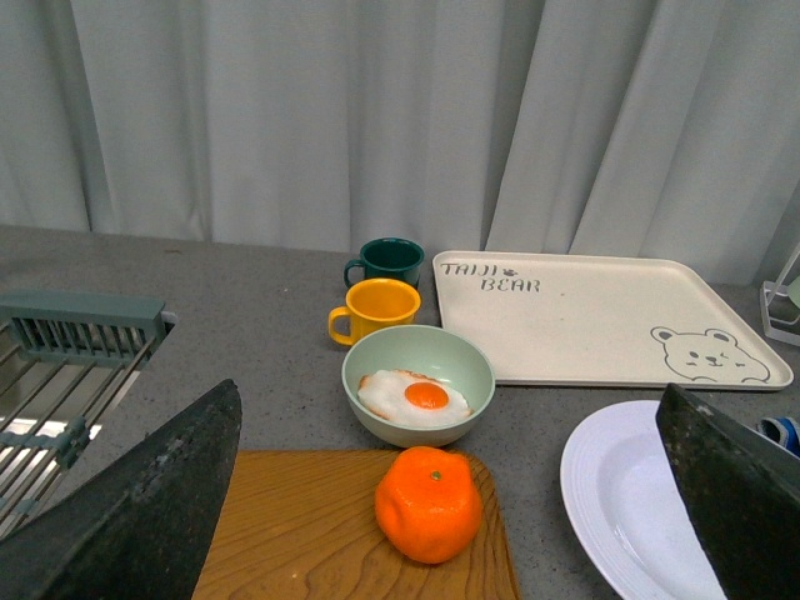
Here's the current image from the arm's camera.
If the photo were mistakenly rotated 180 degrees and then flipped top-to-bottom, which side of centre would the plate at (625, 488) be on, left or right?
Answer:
left
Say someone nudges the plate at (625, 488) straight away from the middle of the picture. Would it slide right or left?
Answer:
right
